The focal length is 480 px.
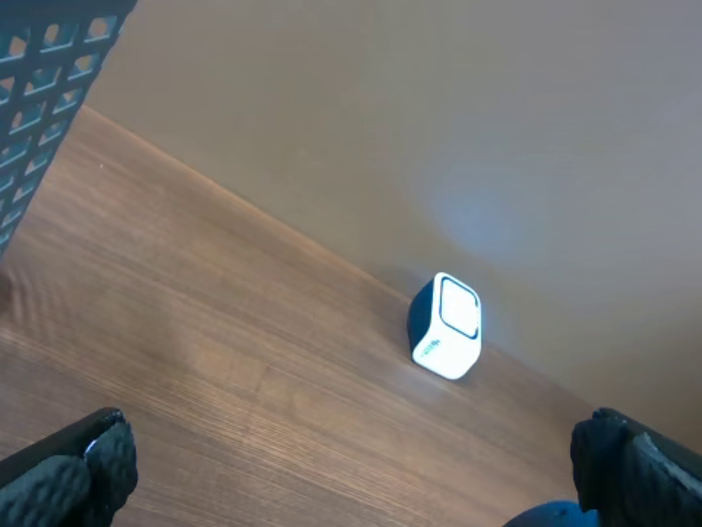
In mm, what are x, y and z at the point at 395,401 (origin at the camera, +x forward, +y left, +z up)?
(549, -52, -160)

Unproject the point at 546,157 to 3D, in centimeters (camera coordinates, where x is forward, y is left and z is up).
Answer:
(63.0, -26.2, 14.2)

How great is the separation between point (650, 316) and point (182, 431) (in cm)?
74.0

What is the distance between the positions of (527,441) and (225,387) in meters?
0.449

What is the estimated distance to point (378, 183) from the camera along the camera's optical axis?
2.170 ft

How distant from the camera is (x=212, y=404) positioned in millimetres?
403

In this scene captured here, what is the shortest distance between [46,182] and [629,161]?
699mm

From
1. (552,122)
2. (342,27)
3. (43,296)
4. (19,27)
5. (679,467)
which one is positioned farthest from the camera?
(552,122)

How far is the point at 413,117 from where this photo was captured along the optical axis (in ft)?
2.003

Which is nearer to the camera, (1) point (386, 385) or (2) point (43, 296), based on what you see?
(2) point (43, 296)

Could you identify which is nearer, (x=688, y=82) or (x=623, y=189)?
(x=688, y=82)

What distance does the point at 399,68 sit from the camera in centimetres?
57.8

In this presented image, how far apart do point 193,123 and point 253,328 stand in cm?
30.0

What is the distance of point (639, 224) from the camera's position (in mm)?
678

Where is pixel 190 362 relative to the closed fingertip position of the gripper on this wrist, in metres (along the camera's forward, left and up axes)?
(0.326, 0.143, -0.053)

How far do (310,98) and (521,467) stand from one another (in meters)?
0.541

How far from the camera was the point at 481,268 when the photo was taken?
0.729 metres

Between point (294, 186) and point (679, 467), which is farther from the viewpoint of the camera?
point (294, 186)

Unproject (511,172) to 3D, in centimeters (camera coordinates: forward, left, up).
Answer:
(64.4, -21.9, 12.5)

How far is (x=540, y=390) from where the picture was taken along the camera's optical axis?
79.3 centimetres

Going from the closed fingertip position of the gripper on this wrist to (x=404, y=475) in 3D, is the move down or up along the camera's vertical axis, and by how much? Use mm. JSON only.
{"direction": "down", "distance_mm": 178}

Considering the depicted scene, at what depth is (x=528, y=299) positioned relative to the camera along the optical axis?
29.80 inches

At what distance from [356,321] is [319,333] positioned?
75 mm

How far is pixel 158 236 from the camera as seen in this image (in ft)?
1.692

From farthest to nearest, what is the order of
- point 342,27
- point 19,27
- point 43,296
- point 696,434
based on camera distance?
point 696,434
point 342,27
point 43,296
point 19,27

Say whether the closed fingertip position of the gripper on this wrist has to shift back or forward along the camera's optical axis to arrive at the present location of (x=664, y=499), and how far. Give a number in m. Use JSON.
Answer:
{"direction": "back", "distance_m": 0.025}

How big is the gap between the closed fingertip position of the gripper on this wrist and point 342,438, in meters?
0.390
